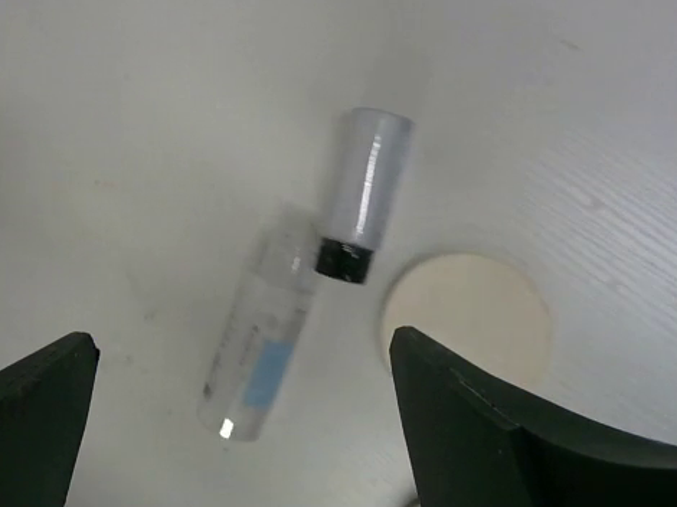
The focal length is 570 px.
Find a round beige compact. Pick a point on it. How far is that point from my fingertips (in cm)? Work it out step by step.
Where the fingertips would meet: pixel (242, 340), depth ≈ 14.9 cm
Round beige compact: pixel (476, 304), depth ≈ 31.0 cm
Forward = object depth - fingertip depth = 31.0 - 14.9 = 16.1 cm
Right of the fingertips ≈ 12.2 cm
Down from the fingertips ≈ 0.2 cm
Straight-line distance = sqrt(forward^2 + right^2 + down^2) = sqrt(16.1^2 + 12.2^2 + 0.2^2) = 20.2 cm
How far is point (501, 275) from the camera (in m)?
0.306
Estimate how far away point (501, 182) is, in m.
0.304
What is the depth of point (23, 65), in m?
0.399
